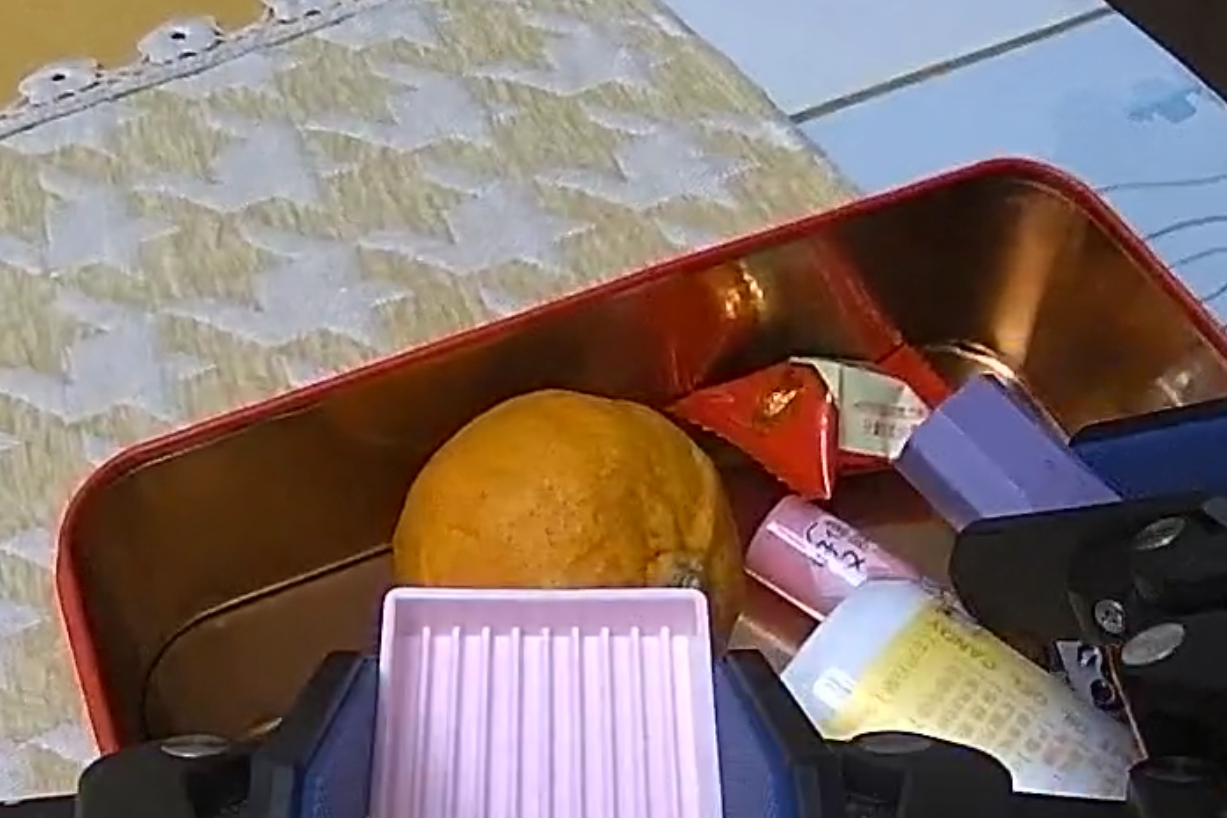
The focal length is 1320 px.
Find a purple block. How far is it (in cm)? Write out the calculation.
Location: (990, 447)
Opposite edges: (950, 522), (1054, 427)
Size in the image = √((1054 − 950)² + (522 − 427)²) = 141 px
Actual size ≈ 2.1 cm
Depth = focal length × actual size / size in the image = 1320 × 2.1 / 141 = 19.7 cm
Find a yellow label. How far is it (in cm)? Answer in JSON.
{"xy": [964, 693], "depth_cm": 17.2}
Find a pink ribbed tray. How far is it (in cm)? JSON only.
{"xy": [551, 755], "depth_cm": 14.2}
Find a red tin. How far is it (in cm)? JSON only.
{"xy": [278, 430], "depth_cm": 19.2}
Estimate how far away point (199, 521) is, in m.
0.198
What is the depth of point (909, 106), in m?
0.333
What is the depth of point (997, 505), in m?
0.181
